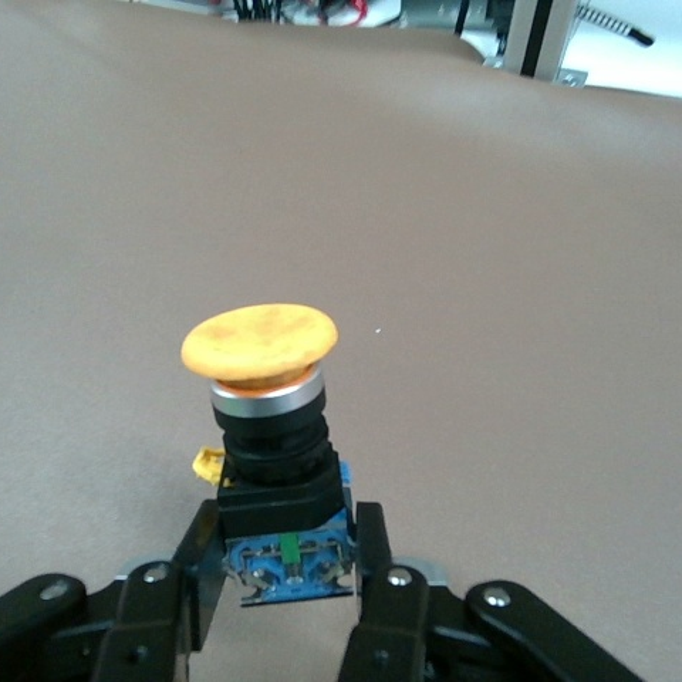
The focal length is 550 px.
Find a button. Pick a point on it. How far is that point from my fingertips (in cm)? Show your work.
Where the fingertips would meet: pixel (291, 555), depth ≈ 16.4 cm
Button: pixel (260, 345), depth ≈ 12.6 cm
Forward = object depth - fingertip depth = 12.6 - 16.4 = -3.8 cm
Right of the fingertips ≈ -0.4 cm
Down from the fingertips ≈ -6.3 cm
Straight-line distance = sqrt(forward^2 + right^2 + down^2) = sqrt((-3.8)^2 + (-0.4)^2 + (-6.3)^2) = 7.4 cm
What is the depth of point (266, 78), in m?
0.447
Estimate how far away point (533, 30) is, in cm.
37.9
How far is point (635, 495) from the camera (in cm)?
23.0
